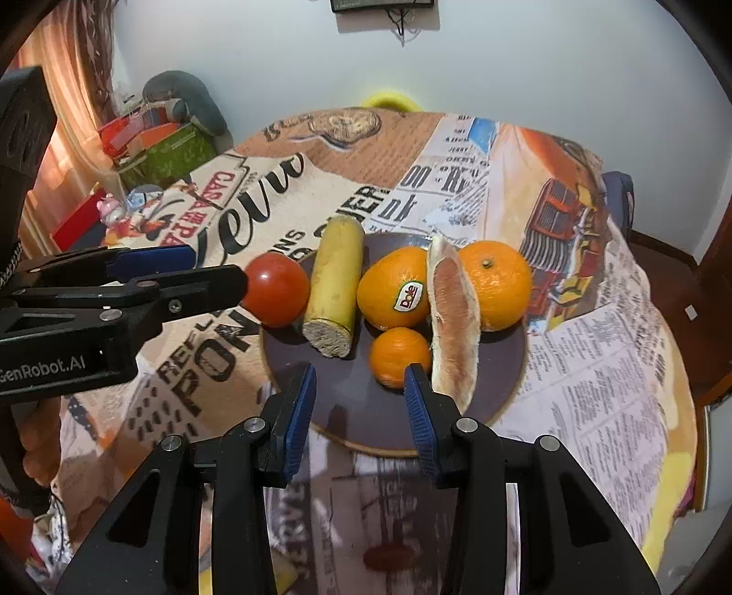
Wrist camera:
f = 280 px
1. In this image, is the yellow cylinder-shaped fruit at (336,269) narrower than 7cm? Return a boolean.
True
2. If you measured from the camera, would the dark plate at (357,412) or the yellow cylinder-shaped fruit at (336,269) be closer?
dark plate
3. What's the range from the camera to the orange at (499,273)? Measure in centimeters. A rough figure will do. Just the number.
17
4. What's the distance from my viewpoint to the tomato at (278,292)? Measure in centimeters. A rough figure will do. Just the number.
17
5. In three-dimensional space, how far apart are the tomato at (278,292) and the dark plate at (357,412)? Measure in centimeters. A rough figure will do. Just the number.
9
